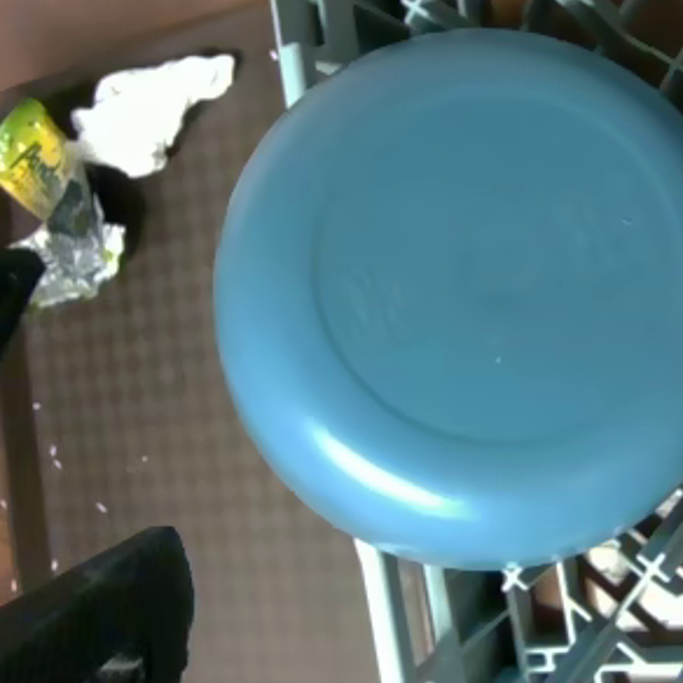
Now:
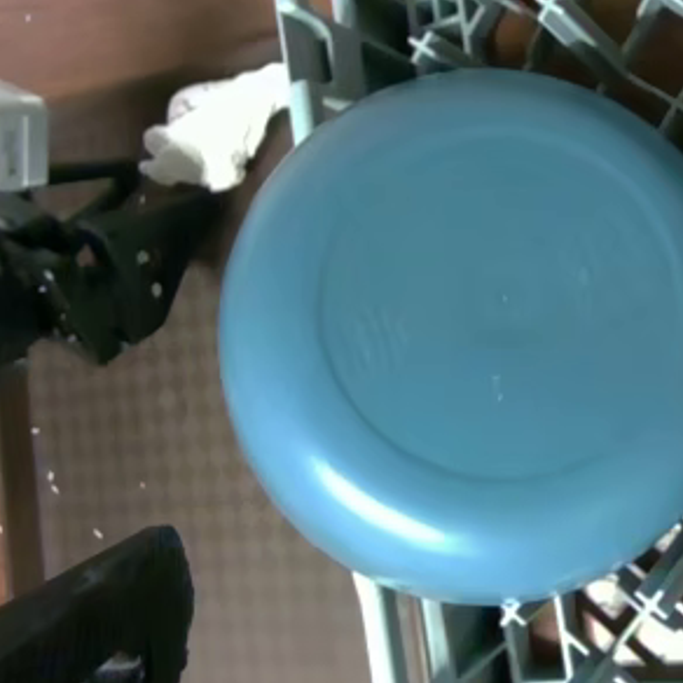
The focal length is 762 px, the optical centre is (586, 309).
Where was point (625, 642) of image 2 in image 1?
[628, 607]
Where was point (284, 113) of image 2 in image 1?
[277, 81]
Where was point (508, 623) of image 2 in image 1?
[510, 588]
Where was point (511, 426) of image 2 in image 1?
[510, 391]
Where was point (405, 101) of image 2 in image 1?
[399, 62]
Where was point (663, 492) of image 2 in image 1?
[663, 458]
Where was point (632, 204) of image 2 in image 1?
[631, 165]
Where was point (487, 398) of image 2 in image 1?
[486, 363]
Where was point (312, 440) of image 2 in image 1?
[311, 408]
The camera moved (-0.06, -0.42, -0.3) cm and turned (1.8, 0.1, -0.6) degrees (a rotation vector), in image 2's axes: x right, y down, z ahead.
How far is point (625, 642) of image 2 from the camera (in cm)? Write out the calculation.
Match in image 1: (628, 607)
Lens distortion: small
Corrected for the turn = (628, 607) rotated by (-1.8, -0.1, 0.6) degrees = (624, 635)
Shift in y = 635 − 642 = -7 px, too small to triangulate
Estimated depth ≈ 34.7 cm
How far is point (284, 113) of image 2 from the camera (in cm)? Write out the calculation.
Match in image 1: (277, 81)
Lens distortion: small
Corrected for the turn = (277, 81) rotated by (-1.8, -0.1, 0.6) degrees = (280, 104)
Shift in y = 104 − 113 = -9 px, too small to triangulate
Estimated depth ≈ 41.6 cm
